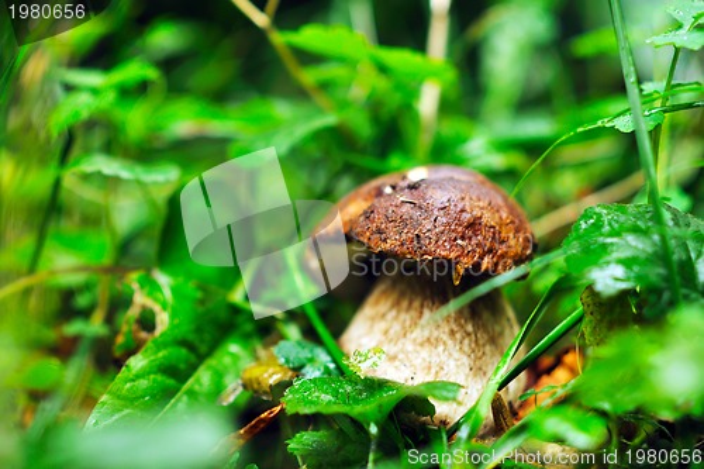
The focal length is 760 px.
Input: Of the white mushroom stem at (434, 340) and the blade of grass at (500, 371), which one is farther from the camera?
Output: white mushroom stem
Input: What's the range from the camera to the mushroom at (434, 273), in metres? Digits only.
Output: 0.285
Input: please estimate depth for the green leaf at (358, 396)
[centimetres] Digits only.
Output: 23.2
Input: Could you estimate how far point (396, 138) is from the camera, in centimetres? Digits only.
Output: 39.3
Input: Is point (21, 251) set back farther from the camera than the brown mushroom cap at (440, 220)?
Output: yes
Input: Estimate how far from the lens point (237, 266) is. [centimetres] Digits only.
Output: 32.9
